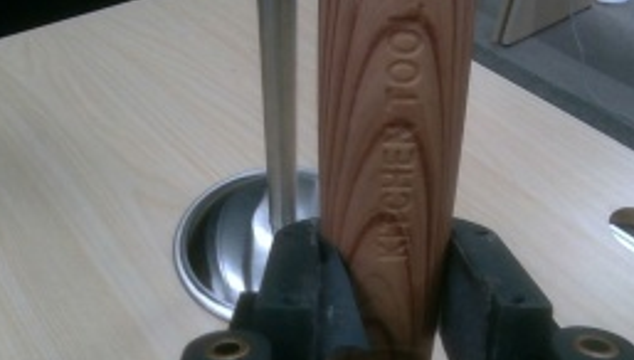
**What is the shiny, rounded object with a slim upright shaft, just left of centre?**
It looks like a metal ladle or similar utensil with a bowl-shaped end.

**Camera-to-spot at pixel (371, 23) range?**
8.1 cm.

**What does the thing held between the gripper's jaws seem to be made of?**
Brown grained wood

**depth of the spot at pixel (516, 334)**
7.2 cm.

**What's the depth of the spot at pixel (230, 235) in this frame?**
37.2 cm.

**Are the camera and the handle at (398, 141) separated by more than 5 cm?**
Yes.

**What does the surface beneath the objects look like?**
It is a pale, light-coloured tabletop with a wood-grain look.

